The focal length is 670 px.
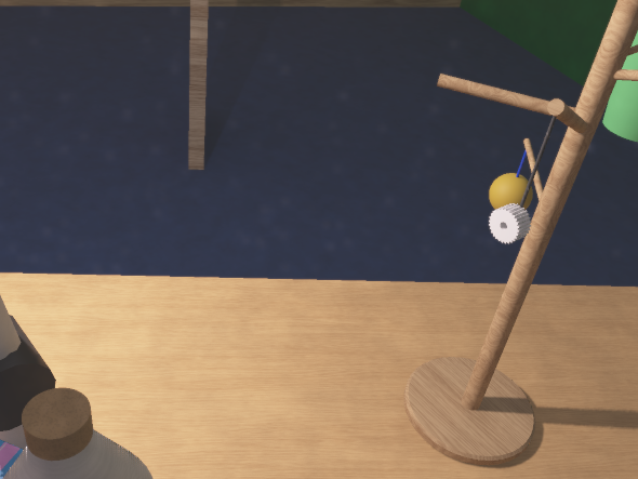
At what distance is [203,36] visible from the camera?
2048 mm

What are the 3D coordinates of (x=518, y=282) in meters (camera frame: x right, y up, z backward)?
(0.187, -0.041, -0.627)

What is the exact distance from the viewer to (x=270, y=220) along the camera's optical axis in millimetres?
2134

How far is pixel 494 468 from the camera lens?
0.689m

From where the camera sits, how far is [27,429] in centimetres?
29.6

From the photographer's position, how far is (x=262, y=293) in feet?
2.840

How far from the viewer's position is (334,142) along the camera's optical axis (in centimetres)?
262.0

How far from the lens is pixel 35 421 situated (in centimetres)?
30.0

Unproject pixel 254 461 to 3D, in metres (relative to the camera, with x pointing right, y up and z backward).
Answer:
(-0.064, -0.221, -0.659)

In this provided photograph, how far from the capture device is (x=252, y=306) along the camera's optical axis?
843mm

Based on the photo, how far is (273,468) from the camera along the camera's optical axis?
655mm
